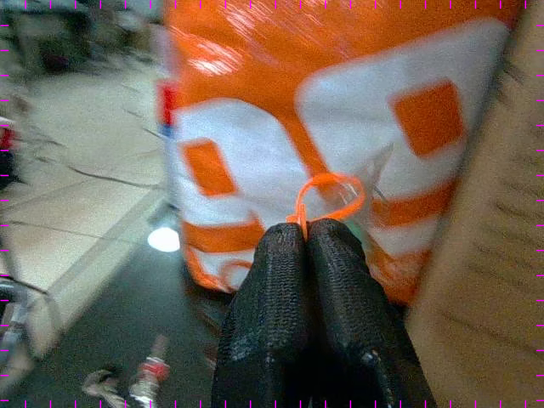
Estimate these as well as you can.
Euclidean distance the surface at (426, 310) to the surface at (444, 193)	4.1 in
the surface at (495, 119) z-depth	9.1 in
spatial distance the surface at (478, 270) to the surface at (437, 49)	6.0 in
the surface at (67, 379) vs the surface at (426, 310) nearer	The surface at (426, 310)
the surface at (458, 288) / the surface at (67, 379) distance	13.2 in
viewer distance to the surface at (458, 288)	8.7 in
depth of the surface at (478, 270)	8.2 in
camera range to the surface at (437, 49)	9.5 in
